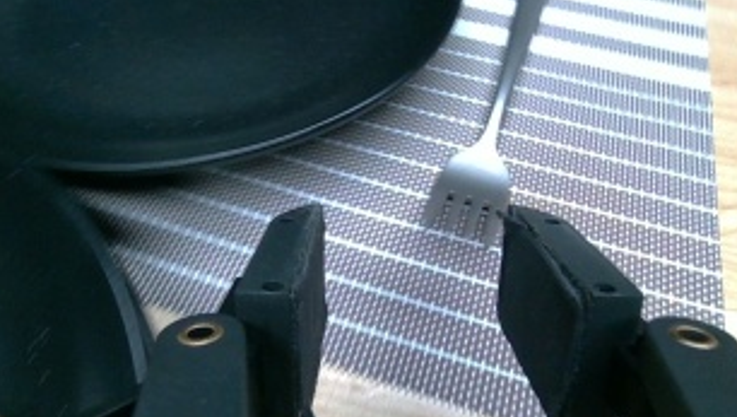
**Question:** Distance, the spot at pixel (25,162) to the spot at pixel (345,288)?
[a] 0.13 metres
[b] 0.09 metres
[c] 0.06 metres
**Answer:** b

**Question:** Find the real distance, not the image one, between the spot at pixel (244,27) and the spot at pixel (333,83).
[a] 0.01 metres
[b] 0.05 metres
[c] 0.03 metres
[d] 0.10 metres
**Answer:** b

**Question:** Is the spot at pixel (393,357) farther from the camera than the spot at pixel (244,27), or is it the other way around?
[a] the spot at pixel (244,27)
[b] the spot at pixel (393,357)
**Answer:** a

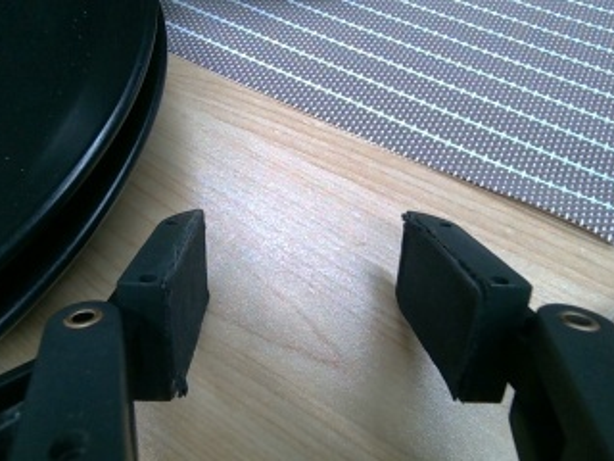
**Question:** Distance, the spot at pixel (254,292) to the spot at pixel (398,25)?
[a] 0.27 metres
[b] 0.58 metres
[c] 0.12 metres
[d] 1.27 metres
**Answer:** c

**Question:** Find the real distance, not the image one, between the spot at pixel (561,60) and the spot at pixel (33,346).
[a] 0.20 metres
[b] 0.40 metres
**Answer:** a

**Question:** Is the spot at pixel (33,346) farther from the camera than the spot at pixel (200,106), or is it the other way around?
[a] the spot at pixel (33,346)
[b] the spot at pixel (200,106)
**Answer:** b

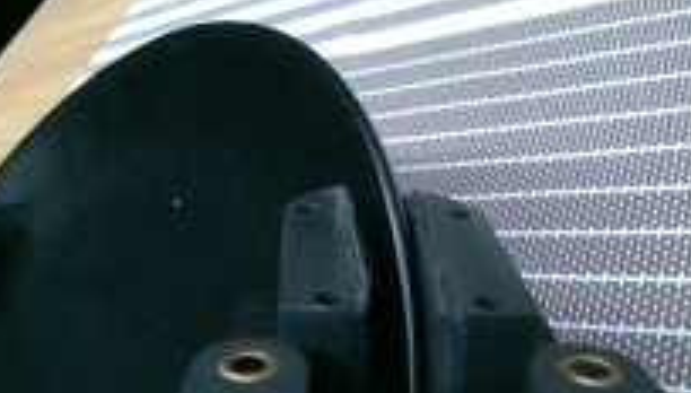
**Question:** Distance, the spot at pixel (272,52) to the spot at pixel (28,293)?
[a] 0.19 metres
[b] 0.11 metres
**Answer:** b

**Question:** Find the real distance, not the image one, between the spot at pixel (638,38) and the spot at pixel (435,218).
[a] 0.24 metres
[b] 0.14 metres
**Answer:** b

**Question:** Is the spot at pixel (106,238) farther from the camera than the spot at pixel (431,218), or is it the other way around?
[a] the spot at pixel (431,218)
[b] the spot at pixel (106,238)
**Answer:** b

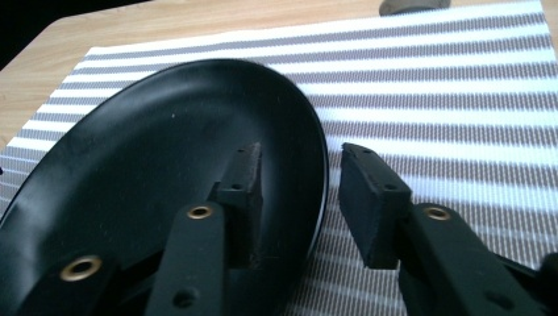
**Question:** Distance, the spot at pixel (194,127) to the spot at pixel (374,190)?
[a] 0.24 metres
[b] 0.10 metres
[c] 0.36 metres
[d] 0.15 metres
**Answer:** d

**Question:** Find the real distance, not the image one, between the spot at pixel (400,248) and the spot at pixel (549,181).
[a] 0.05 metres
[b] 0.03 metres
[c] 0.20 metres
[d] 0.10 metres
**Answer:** d

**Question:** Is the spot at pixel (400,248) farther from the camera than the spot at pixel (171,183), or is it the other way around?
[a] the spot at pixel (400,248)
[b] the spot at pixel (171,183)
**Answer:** b

